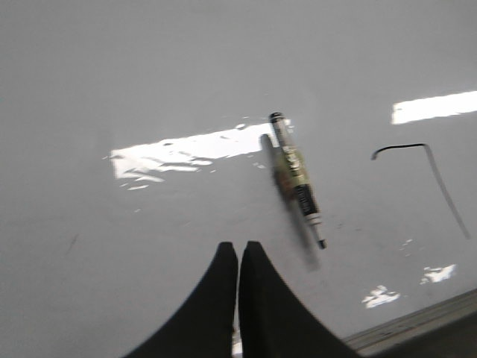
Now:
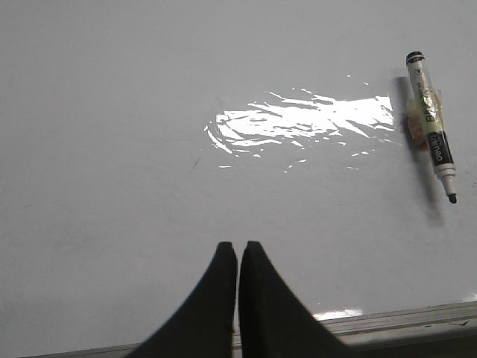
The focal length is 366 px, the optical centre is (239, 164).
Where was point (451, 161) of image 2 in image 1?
[317, 211]
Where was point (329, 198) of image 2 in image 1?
hidden
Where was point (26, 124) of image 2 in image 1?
out of view
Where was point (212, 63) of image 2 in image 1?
[83, 132]
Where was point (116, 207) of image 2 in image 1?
out of view
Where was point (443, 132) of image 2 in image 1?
[307, 185]
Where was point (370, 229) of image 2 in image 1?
hidden
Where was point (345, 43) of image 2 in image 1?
[217, 105]
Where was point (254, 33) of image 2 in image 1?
[127, 98]
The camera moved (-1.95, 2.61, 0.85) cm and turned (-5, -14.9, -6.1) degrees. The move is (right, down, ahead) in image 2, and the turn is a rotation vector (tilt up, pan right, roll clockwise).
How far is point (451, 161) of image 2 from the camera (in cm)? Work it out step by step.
Match in image 1: (317, 211)
Lens distortion: small
Without the rotation = (317, 211) rotated by (5, 14.9, 6.1) degrees = (419, 196)
Parallax in y = 196 − 161 = 35 px
Pixels from centre = 196 − 164 = 32 px
Depth = (focal length × move down − pixels from centre × move ahead) / parallax = (366 × 2.61 − 32 × 0.85) / 35 = (955.26 − 27.2) / 35 = 928.06 / 35 = 26.5 cm
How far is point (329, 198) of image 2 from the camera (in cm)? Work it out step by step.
Match in image 1: hidden, so can't triangulate
Depth ≈ 30.2 cm
